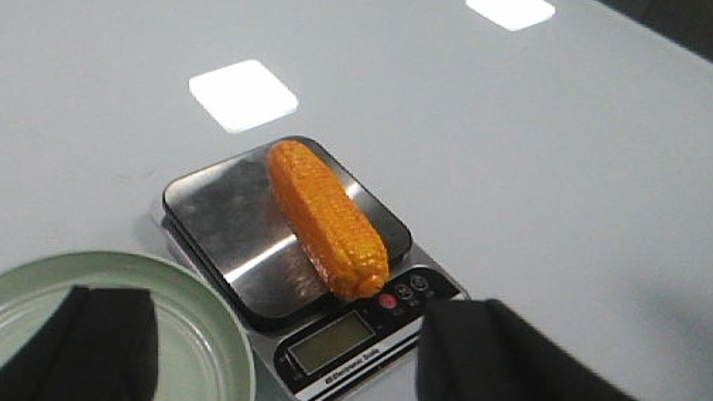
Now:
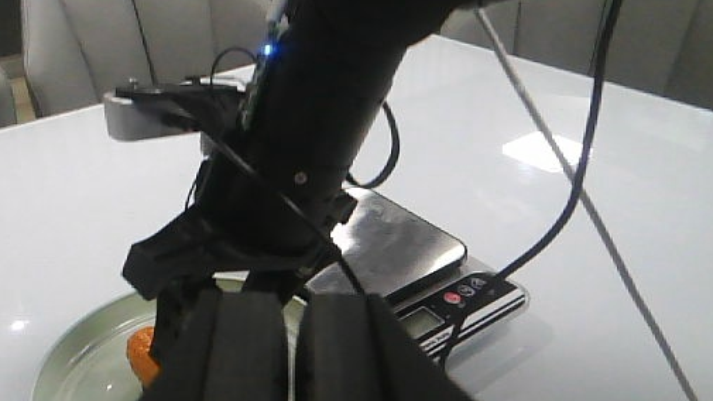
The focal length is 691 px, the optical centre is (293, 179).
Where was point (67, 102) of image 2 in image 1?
out of view
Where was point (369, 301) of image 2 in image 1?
on the gripper
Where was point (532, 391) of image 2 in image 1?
out of view
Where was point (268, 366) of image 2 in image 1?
on the gripper
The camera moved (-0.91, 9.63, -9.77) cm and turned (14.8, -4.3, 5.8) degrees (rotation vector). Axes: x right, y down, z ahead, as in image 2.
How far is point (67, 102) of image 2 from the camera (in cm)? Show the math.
In image 1: out of view, so can't triangulate
Estimated depth ~ 112.1 cm
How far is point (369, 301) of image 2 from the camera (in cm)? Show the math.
In image 1: it moves with the camera, so can't triangulate
Estimated depth ~ 11.1 cm
